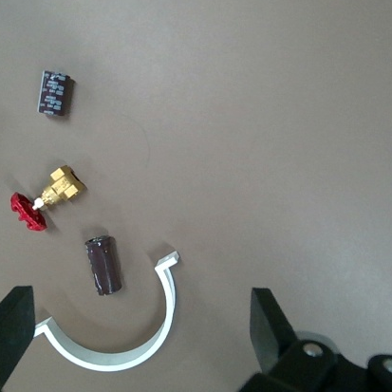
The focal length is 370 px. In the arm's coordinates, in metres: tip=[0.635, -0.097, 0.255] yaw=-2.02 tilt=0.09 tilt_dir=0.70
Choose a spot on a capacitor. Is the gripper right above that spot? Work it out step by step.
Capacitor: at (104, 265)
Where the gripper would land: (176, 210)
Gap right in the image ≈ -0.081 m
Gap up in the image ≈ -0.057 m
Image right, in the arm's axes = (cos(yaw), sin(yaw)) = (cos(-2.02), sin(-2.02)) = (-0.434, -0.901)
Image up, in the arm's axes = (-sin(yaw), cos(yaw)) = (0.901, -0.434)
Move = gap right × image right + gap up × image up = -0.081 × (-0.434, -0.901) + (-0.057) × (0.901, -0.434) = (-0.016, 0.098) m
New position = tip + move = (0.635, -0.097) + (-0.016, 0.098) = (0.619, 0.001) m
Distance to move = √((-0.016)² + 0.098²) = 0.099 m
Lined up (within 0.02 m)? 0.099 ≥ 0.02, so no
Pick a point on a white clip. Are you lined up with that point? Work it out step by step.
White clip: at (149, 347)
Where the gripper would land: (176, 210)
Gap right in the image ≈ -0.034 m
Gap up in the image ≈ -0.154 m
Image right, in the arm's axes = (cos(yaw), sin(yaw)) = (cos(-2.02), sin(-2.02)) = (-0.434, -0.901)
Image up, in the arm's axes = (-sin(yaw), cos(yaw)) = (0.901, -0.434)
Move = gap right × image right + gap up × image up = -0.034 × (-0.434, -0.901) + (-0.154) × (0.901, -0.434) = (-0.124, 0.097) m
New position = tip + move = (0.635, -0.097) + (-0.124, 0.097) = (0.511, 0.000) m
Distance to move = √((-0.124)² + 0.097²) = 0.157 m
Lined up (within 0.02 m)? 0.157 ≥ 0.02, so no
